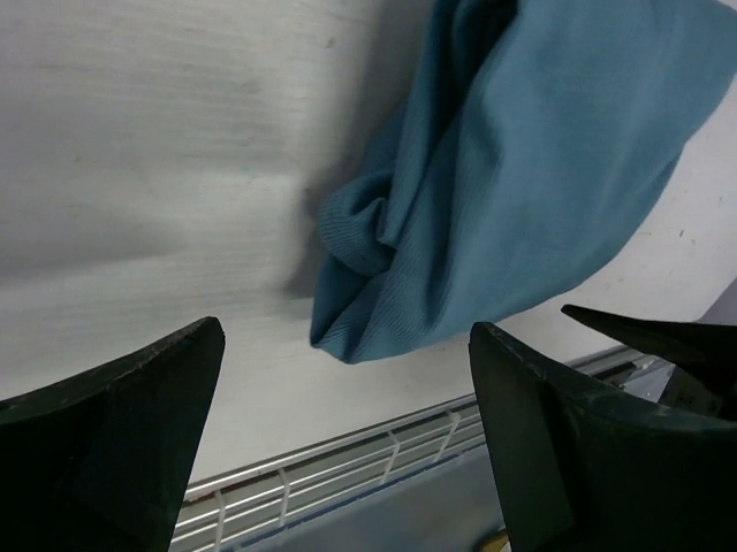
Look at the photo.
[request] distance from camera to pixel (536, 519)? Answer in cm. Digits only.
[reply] 9
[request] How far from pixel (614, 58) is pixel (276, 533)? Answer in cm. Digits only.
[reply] 39
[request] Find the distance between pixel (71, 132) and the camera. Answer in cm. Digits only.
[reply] 13
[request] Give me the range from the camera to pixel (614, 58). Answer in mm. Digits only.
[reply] 157
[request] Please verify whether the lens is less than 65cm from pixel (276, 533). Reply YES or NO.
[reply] YES
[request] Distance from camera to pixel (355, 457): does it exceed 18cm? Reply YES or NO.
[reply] YES
